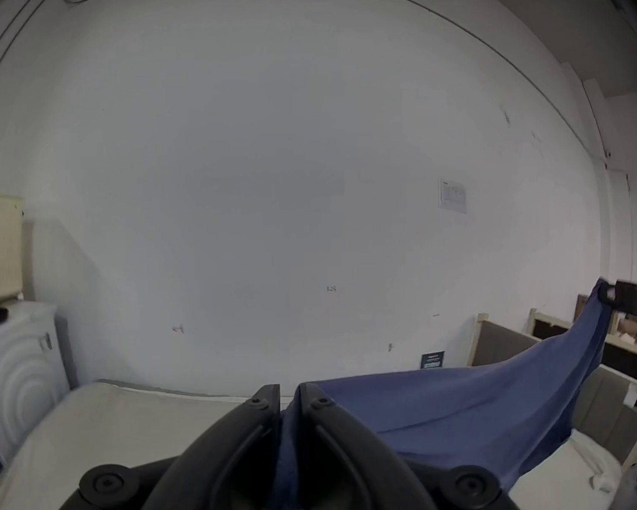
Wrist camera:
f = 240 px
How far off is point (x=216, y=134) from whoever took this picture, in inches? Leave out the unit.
34.8
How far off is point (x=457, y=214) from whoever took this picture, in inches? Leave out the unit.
48.1
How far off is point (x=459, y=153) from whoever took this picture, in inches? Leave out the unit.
48.4
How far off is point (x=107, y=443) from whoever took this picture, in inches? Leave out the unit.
14.8
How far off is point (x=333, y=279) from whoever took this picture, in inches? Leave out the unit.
40.8
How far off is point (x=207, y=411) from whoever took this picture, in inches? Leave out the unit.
27.6
